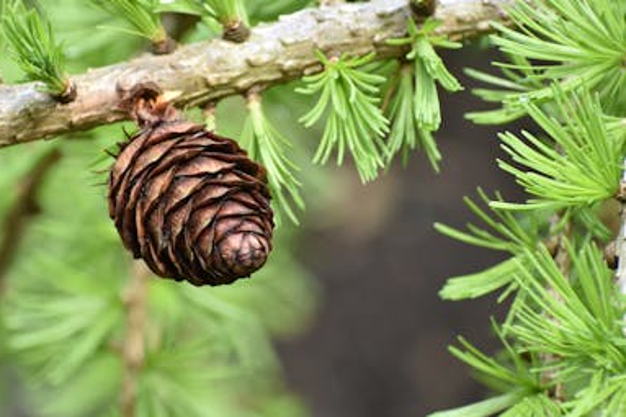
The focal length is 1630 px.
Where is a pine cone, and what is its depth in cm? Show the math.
Position in the image: (190, 201)
Edge pixels: (134, 136), (250, 273)
Size in the image = sqrt((250 - 134)^2 + (273 - 136)^2) = 180 px
True size: about 2.6 cm
Depth = focal length * true size / size in the image = 1630 * 2.6 / 180 = 23.5 cm
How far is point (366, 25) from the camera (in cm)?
25.8
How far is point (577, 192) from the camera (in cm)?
22.9
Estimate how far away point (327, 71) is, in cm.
25.2
